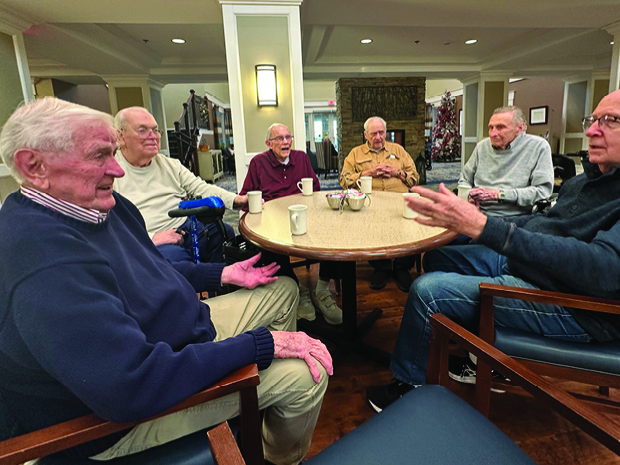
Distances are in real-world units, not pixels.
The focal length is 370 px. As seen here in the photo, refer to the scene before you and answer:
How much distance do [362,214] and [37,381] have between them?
130cm

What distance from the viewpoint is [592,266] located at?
0.96 meters

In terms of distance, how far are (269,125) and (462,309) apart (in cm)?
304

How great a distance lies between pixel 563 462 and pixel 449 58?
8.15 metres

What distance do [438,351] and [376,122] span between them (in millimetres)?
2461

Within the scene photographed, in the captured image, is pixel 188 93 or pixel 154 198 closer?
pixel 154 198

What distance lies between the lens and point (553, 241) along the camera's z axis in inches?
40.1

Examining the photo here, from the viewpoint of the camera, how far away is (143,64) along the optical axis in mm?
6866

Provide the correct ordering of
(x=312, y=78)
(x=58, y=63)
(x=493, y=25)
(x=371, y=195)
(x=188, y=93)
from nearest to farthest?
(x=371, y=195) → (x=493, y=25) → (x=58, y=63) → (x=312, y=78) → (x=188, y=93)

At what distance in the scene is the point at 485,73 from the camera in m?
8.09

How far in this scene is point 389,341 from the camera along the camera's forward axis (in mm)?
1963

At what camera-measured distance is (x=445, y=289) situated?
1235mm

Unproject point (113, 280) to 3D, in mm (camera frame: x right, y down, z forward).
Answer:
(-395, 97, 766)

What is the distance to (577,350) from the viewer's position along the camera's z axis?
41.6 inches

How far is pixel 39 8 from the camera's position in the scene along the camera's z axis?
3.62 m

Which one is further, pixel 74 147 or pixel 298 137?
pixel 298 137

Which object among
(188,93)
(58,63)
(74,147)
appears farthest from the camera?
(188,93)

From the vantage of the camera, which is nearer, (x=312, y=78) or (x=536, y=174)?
(x=536, y=174)

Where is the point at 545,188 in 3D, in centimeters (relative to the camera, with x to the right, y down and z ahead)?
(145, -27, 221)

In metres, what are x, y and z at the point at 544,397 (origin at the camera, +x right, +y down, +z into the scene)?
(0.45, 0.32, 0.69)

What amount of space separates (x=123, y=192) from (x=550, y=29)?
657cm

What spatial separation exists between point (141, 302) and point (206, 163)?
28.7 ft

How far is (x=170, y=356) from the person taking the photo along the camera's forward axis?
0.73 m
